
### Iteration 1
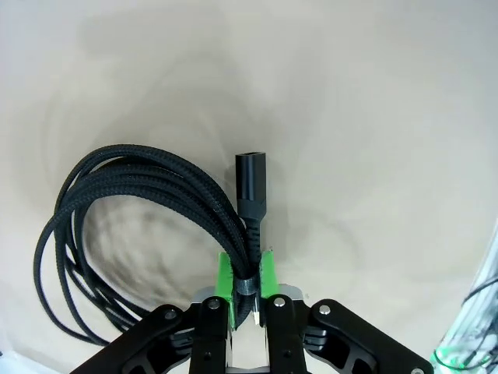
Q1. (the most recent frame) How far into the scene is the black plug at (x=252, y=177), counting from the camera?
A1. approximately 13.3 cm

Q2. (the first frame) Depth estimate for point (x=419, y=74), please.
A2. approximately 12.4 cm


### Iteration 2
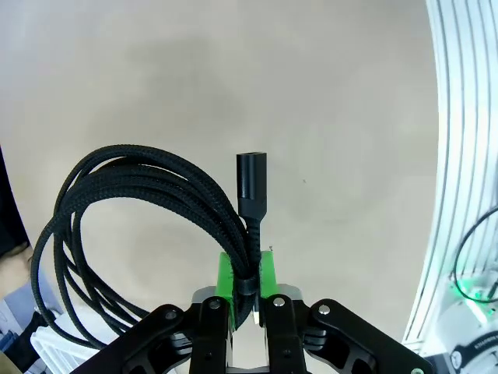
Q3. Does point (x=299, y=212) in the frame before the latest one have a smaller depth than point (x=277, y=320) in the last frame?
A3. no

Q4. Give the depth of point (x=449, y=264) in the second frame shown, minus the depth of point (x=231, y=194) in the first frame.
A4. 27.9 cm


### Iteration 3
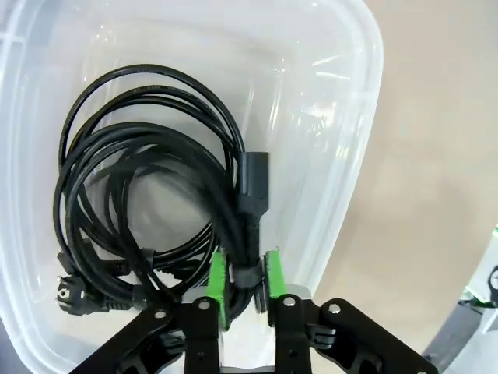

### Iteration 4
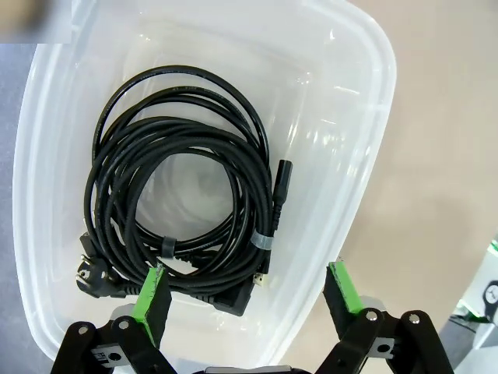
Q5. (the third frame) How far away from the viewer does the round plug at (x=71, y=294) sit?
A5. approximately 19.3 cm

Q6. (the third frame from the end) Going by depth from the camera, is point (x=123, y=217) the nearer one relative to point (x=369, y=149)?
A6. no

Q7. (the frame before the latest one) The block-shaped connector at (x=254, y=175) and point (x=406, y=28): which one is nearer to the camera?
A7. the block-shaped connector at (x=254, y=175)

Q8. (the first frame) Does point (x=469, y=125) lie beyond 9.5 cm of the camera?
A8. yes

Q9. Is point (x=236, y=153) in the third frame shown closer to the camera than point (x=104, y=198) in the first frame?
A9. no

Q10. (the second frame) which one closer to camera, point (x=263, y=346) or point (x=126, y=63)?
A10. point (x=126, y=63)

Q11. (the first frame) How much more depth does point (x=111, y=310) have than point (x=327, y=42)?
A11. approximately 4.9 cm

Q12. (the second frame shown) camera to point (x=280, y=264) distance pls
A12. approximately 31.1 cm

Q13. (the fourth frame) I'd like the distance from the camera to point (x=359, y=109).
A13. approximately 15.6 cm

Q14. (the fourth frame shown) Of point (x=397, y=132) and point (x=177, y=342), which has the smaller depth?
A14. point (x=397, y=132)

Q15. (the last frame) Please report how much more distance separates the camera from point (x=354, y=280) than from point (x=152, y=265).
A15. approximately 9.5 cm

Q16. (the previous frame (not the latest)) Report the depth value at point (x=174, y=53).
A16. approximately 19.7 cm

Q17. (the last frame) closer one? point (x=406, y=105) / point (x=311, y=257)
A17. point (x=311, y=257)

